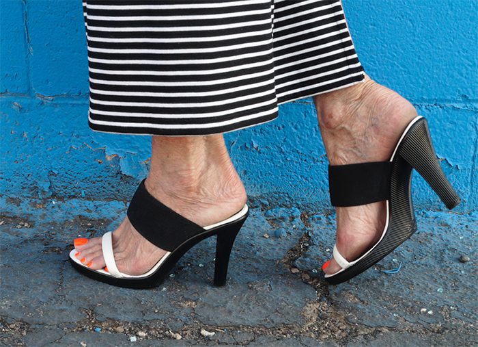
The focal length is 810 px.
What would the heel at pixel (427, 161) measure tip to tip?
About 11.2 cm.
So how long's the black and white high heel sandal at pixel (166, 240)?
Looks like 22.7 cm.
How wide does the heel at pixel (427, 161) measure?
It measures about 3.0 cm.
